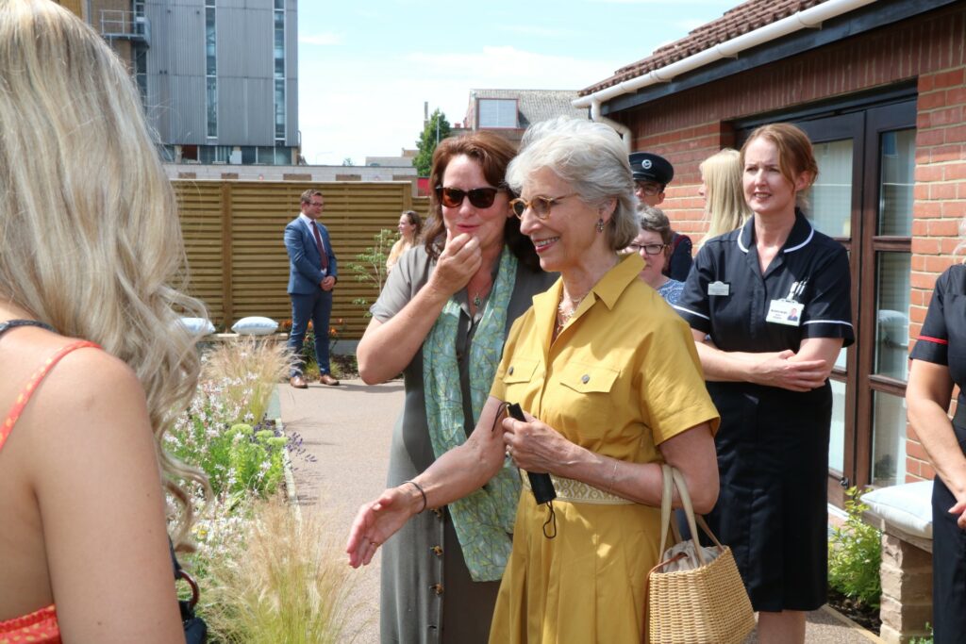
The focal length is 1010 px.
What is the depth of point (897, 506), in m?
4.430
